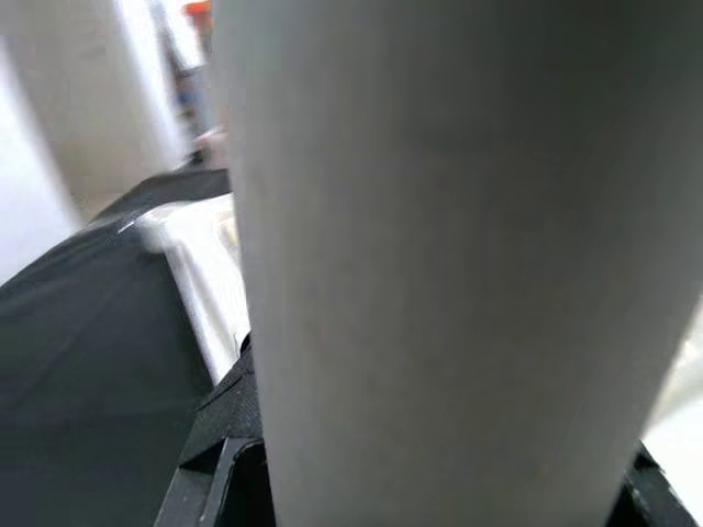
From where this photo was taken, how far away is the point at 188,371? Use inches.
13.0
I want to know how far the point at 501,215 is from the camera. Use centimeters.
4.2
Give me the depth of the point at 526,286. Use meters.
0.045
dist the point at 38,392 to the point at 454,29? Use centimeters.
40.5
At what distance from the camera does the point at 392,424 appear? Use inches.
2.1
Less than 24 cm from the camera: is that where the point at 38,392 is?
No.
